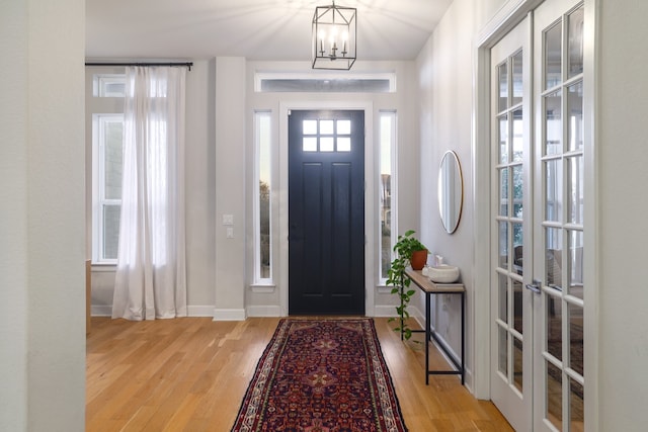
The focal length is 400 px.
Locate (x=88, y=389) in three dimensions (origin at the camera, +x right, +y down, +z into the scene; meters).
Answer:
(-1.68, 1.24, 2.88)

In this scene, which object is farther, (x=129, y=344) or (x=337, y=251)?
(x=337, y=251)

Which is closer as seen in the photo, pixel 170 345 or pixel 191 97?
pixel 170 345

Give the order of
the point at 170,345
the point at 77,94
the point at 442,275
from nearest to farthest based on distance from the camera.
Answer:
the point at 77,94 → the point at 442,275 → the point at 170,345

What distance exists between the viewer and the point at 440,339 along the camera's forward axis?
367 cm

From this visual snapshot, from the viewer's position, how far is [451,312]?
3398 mm

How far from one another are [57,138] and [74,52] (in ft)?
0.95

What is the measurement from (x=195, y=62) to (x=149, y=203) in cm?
174

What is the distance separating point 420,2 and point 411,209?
2.20 m

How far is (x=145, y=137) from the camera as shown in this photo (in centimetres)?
459

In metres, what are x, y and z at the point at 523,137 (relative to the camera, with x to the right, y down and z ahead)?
(1.10, -0.44, 2.23)

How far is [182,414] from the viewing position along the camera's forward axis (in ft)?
8.27

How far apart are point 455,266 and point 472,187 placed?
737 millimetres

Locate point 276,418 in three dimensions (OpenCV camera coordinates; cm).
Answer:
(-29, 123, 245)

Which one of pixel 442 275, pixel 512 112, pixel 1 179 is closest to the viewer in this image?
pixel 1 179

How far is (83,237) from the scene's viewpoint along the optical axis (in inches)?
50.2

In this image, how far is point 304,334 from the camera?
407cm

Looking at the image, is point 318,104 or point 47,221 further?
point 318,104

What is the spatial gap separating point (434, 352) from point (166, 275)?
3.02 meters

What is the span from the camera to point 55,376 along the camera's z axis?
115 cm

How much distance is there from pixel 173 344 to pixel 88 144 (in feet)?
8.66

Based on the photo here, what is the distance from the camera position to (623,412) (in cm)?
137

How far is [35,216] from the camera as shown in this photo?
1.08 metres
